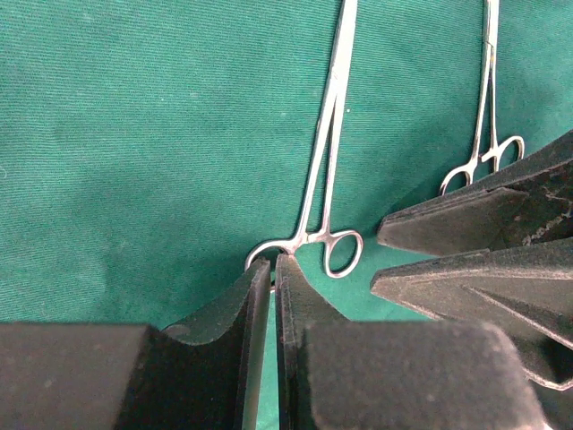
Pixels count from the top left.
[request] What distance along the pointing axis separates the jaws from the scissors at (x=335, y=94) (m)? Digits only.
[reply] 0.038
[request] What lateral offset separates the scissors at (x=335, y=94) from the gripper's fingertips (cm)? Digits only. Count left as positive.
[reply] -2.4
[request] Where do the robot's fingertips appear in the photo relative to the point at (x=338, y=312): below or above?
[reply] above
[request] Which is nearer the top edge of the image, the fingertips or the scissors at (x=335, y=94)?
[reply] the scissors at (x=335, y=94)
